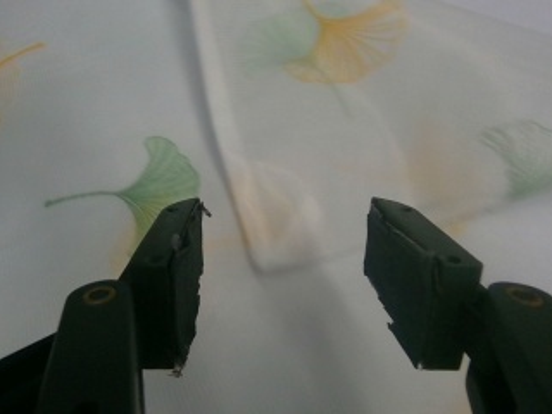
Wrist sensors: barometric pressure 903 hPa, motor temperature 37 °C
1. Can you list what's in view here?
leaf-print fabric, two dark gripper jaws
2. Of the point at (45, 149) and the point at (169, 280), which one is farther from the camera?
The point at (45, 149)
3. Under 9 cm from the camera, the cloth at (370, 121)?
No
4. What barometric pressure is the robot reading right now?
The barometric pressure reads 903 hPa.
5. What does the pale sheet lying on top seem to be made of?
thin, slightly see-through fabric
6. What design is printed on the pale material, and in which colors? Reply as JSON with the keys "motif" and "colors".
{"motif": "fan-shaped leaves", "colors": ["green", "yellow-orange"]}
